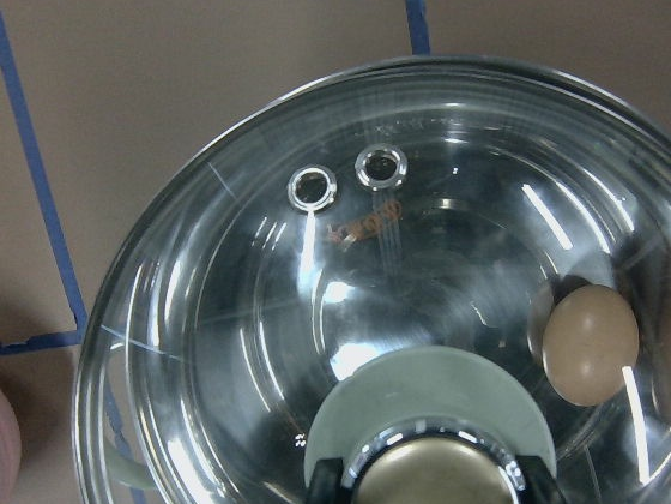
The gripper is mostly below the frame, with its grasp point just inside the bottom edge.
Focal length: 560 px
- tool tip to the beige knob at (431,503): 2.8 centimeters
